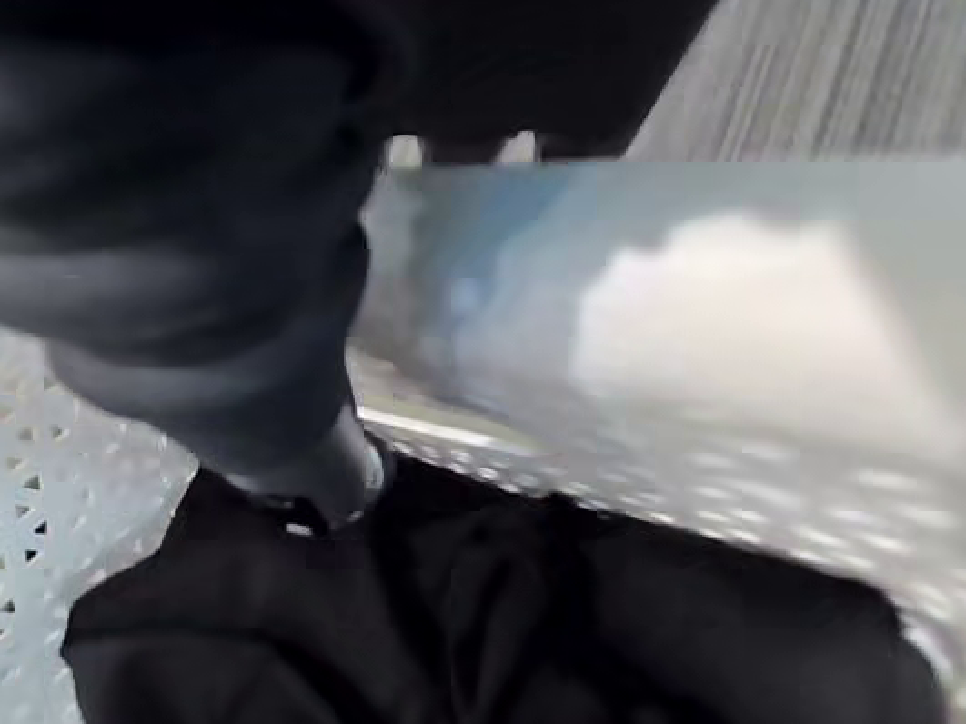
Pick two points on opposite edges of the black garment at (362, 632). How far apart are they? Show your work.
Actual size: about 20.0 cm
Opposite edges: (70, 632), (899, 632)
Size in pixels = 899 - 70 = 829 px
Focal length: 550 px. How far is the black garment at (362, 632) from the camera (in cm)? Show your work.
Distance = focal length * actual size / size in pixels = 550 * 20.0 / 829 = 13.3 cm
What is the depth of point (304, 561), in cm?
14.9
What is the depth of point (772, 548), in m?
0.110
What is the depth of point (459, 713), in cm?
11.7
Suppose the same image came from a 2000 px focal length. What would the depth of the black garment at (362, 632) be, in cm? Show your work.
Distance = focal length * actual size / size in pixels = 2000 * 20.0 / 829 = 48.3 cm
